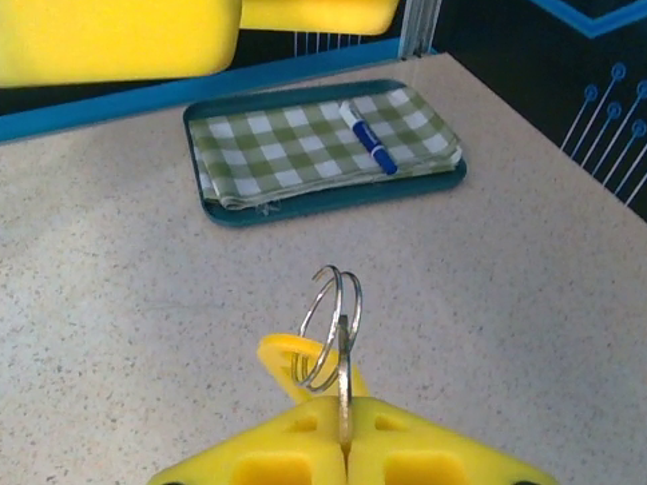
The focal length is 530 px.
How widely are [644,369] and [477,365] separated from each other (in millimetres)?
154

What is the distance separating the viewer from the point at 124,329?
1.510ft

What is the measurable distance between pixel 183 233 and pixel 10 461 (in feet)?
0.792

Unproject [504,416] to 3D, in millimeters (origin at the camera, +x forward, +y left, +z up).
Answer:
(427, -149, -143)

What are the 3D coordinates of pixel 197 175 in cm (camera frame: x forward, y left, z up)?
(57.5, 13.8, 7.3)

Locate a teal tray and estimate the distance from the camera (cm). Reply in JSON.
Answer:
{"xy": [310, 202], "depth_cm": 56.8}

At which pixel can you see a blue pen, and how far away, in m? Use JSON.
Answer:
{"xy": [370, 139], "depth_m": 0.619}

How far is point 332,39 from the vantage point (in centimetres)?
79.9

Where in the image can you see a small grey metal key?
(344, 389)

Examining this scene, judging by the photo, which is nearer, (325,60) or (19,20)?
(19,20)

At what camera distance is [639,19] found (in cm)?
52.6

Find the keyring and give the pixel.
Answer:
(332, 319)

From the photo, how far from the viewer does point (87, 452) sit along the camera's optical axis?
0.391 m

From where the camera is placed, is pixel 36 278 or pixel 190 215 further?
pixel 190 215

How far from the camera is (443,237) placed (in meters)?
0.554

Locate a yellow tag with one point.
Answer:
(289,352)

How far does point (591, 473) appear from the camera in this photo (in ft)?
1.307

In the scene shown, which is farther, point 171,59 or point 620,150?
point 620,150

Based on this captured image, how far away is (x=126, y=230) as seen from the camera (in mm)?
534

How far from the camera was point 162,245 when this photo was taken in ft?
1.718

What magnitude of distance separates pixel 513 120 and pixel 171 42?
0.696 m

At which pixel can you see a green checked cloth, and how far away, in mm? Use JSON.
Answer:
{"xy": [298, 143], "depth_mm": 628}

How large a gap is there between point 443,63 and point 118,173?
500mm
